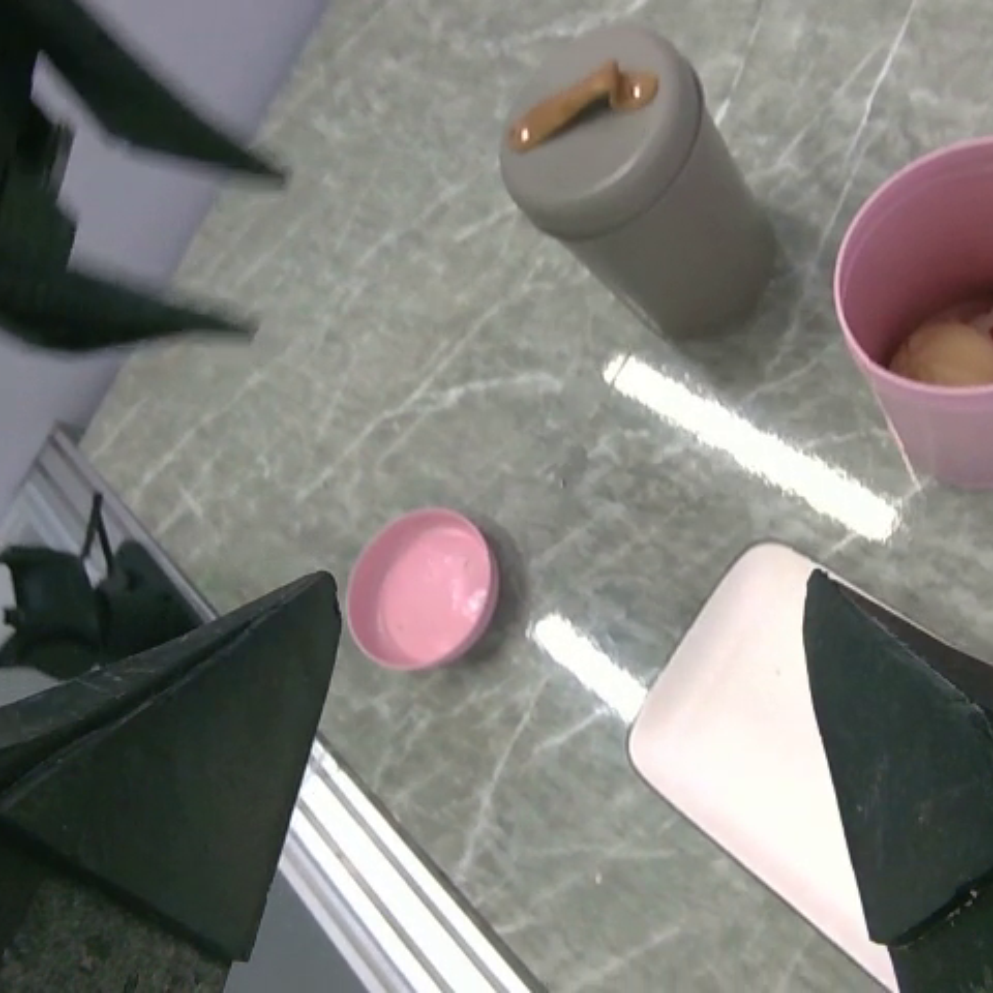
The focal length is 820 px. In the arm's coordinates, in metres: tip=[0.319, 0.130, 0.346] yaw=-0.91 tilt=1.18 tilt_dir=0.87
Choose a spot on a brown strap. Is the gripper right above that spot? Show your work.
Brown strap: at (627, 92)
Going straight down, the gripper lands at: (866, 666)
Offset right in the image ≈ -0.060 m
Offset up in the image ≈ 0.255 m
Image right, in the arm's axes = (cos(yaw), sin(yaw)) = (cos(-0.91), sin(-0.91)) = (0.614, -0.790)
Image up, in the arm's axes = (-sin(yaw), cos(yaw)) = (0.790, 0.614)
Move = offset right × image right + offset up × image up = -0.060 × (0.614, -0.790) + 0.255 × (0.790, 0.614) = (0.165, 0.204) m
New position = tip + move = (0.319, 0.130) + (0.165, 0.204) = (0.484, 0.334) m
Length of the move = √(0.165² + 0.204²) = 0.262 m
Lined up (within 0.02 m)? 0.262 ≥ 0.02, so no
